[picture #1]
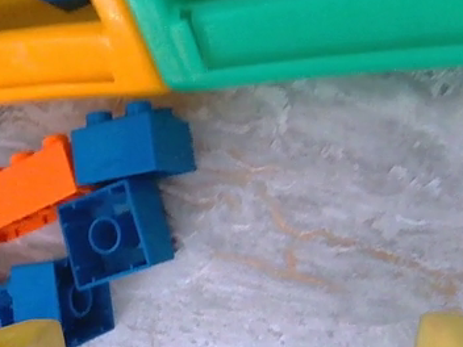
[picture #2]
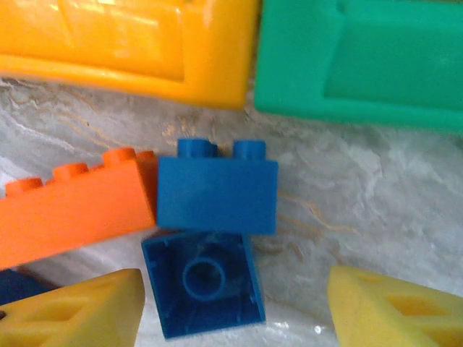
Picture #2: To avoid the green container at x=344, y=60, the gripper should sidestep left.
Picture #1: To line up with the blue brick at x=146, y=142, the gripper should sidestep left.
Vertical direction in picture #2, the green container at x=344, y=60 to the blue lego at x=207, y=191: down.
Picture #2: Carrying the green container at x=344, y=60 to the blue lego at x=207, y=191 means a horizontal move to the left in the frame.
